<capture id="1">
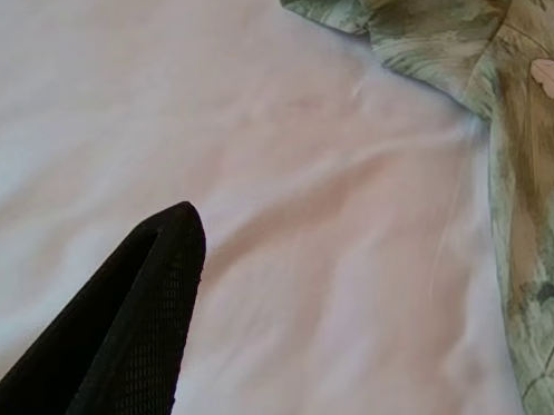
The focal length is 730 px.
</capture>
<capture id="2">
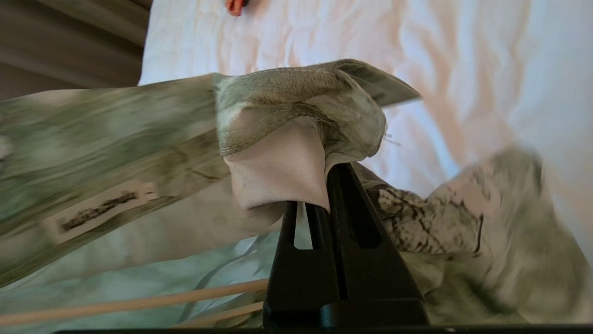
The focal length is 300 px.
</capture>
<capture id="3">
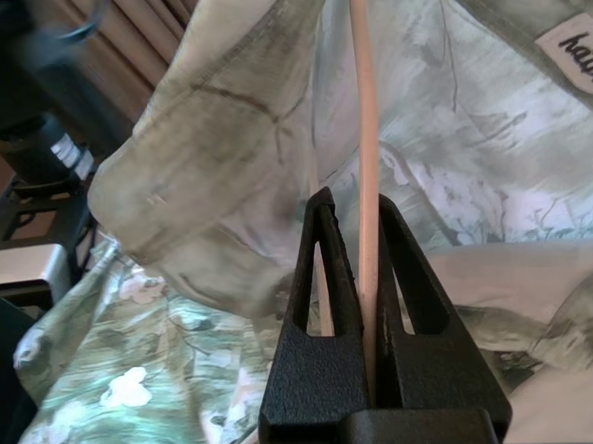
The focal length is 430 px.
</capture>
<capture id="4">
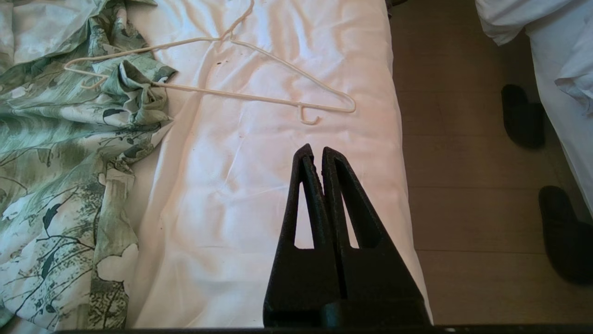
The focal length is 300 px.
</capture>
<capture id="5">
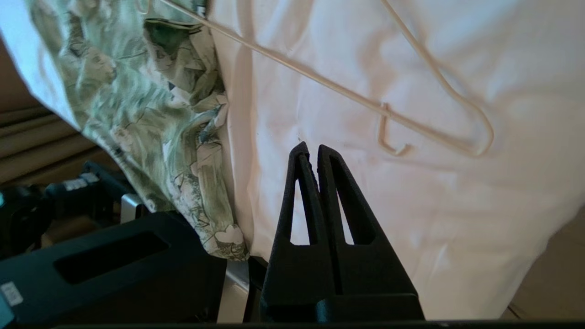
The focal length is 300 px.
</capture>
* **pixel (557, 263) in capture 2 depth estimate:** 0.225 m.
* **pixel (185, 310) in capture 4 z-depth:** 0.269 m.
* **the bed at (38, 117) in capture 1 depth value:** 0.415 m.
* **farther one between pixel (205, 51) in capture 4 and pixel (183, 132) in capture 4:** Pixel (205, 51) in capture 4.
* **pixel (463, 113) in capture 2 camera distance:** 0.295 m.
